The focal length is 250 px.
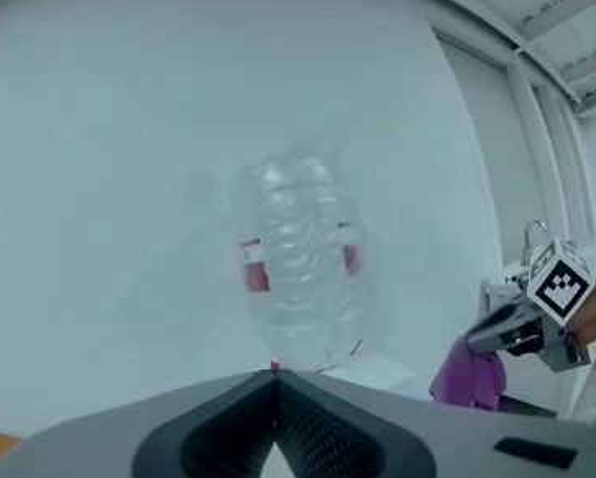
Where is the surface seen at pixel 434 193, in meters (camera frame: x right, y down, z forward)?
(0.632, -0.213, 1.079)

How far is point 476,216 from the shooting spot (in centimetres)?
119.4

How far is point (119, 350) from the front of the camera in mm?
595

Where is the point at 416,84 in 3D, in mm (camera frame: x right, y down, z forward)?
(632, -806, 1135)

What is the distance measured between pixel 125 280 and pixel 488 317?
34.41 inches

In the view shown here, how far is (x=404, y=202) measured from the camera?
3.303 ft

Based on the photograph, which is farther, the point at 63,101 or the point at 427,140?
the point at 427,140

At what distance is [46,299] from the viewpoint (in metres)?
0.529

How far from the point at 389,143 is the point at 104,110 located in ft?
3.632

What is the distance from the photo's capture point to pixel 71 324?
1.808 feet

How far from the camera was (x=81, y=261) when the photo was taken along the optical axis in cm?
58.2

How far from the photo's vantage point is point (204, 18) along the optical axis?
78.0 cm

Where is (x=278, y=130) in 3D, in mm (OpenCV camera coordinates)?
(-65, -387, 839)

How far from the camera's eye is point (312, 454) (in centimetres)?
7.5

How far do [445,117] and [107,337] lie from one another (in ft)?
5.846

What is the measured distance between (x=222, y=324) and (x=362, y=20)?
1.584m

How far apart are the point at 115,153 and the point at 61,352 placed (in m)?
0.661

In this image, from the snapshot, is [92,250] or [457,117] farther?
[457,117]

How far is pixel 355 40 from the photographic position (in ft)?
3.368

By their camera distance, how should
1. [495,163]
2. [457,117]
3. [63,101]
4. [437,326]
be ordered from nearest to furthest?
[63,101] < [437,326] < [457,117] < [495,163]

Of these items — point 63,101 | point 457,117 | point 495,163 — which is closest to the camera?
point 63,101

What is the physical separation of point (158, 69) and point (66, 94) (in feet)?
1.150

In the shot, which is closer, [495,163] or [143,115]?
[143,115]
